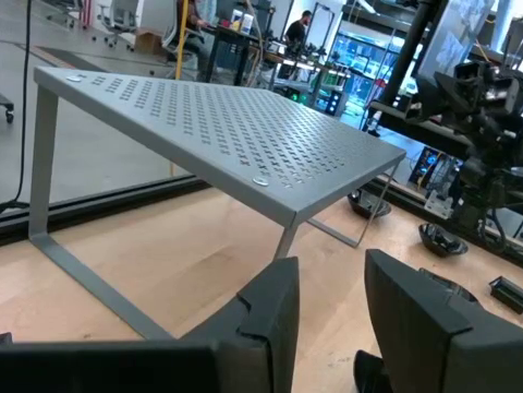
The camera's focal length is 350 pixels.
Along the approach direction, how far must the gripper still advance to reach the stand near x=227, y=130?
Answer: 171 millimeters.
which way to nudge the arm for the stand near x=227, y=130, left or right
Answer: Left.
